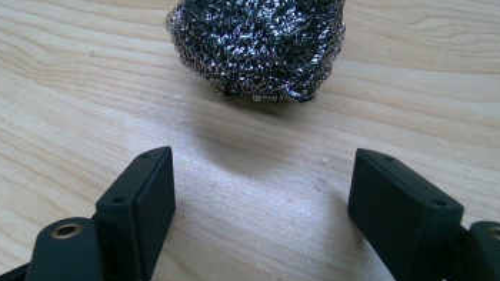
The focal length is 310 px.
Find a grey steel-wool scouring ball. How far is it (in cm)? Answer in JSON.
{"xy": [256, 36], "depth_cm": 7.5}
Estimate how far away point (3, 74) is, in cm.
13.7
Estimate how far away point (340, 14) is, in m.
0.080
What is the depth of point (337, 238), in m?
0.102
